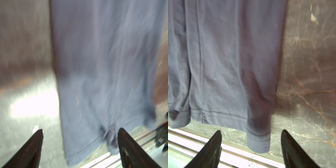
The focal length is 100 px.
Sideways, where's the hem at (93, 135) compared to the fingertips? I need it in millimetres. Roughly is fine. Number only. Use signs: + is right.
Answer:
29
Gripper vs the hem at (93, 135) in the camera picture: move up or move down to point straight at it?
Answer:
down
If we only count the gripper's forward direction, how far is the hem at (93, 135) from the fingertips? I need it in millimetres. Roughly is fine. Number only.
Answer:
78
